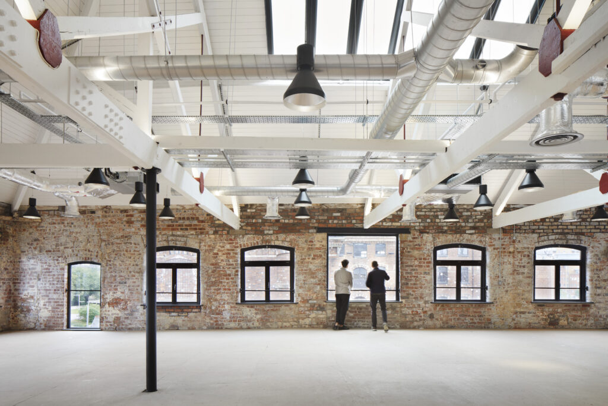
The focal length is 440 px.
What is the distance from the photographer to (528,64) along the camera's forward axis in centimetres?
415

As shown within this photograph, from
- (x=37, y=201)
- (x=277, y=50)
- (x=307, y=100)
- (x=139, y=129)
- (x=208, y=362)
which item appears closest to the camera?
(x=307, y=100)

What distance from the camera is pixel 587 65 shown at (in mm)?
2594

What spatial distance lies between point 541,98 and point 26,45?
10.9 feet

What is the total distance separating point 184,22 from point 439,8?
4.53 meters

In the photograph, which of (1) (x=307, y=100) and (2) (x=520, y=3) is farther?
(2) (x=520, y=3)

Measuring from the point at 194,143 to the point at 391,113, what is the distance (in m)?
2.40

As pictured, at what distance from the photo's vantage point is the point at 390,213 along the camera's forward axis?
8281 millimetres

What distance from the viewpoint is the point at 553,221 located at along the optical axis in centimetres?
1088

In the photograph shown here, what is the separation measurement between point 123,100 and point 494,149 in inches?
187

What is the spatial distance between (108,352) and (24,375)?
168 cm

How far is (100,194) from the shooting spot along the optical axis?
28.0 feet

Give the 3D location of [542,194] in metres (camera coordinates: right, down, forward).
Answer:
(5.79, -0.22, 10.76)

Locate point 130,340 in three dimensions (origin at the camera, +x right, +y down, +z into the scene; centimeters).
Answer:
(-359, 285, 920)

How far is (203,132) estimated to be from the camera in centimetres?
926

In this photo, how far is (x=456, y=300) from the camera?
10.9m

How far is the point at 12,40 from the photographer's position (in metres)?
2.42

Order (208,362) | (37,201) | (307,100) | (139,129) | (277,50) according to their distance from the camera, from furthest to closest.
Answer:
(37,201)
(277,50)
(208,362)
(139,129)
(307,100)

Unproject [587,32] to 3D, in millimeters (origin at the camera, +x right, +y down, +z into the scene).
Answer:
(1531, -917, 2393)

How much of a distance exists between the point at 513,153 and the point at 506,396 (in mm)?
2828

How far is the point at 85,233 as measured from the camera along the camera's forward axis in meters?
10.8

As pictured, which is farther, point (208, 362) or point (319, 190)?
point (319, 190)

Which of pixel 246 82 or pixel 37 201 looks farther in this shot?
pixel 37 201
